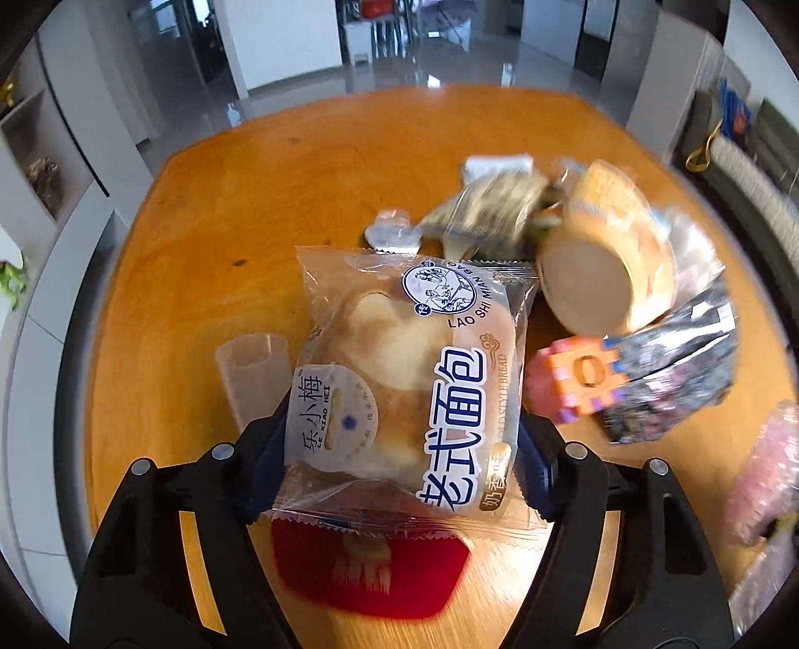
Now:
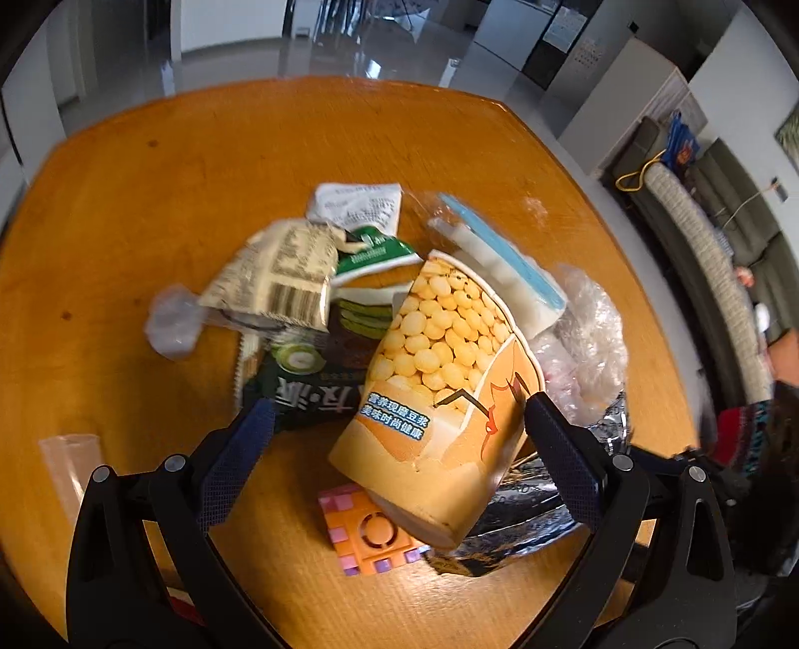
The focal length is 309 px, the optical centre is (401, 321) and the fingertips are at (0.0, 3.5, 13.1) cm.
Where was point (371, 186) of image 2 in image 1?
[510, 157]
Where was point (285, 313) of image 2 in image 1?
[490, 227]
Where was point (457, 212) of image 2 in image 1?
[576, 172]
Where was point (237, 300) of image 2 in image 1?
[453, 218]
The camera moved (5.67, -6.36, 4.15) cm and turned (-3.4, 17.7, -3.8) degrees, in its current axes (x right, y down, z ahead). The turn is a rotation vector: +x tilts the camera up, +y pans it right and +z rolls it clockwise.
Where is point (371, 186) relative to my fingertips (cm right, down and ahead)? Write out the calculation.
Same point in image 1: (510, 157)
Lens distortion: too large to triangulate
Estimated depth ≈ 21.9 cm
Right of the camera ≈ -2.3 cm
Down from the camera ≈ -10.3 cm
From the fingertips = (right, down, depth) - fingertips = (-2.3, -10.3, 21.9) - (0.0, 3.5, 13.1) = (-2.3, -13.8, 8.8) cm
Would the fingertips close on that exact spot? no
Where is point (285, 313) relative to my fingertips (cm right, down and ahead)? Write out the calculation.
Same point in image 1: (490, 227)
Lens distortion: too large to triangulate
Estimated depth ≈ 14.1 cm
Right of the camera ≈ -5.5 cm
Down from the camera ≈ -0.4 cm
From the fingertips = (right, down, depth) - fingertips = (-5.5, -0.4, 14.1) - (0.0, 3.5, 13.1) = (-5.5, -3.9, 1.0) cm
Would the fingertips close on that exact spot? no
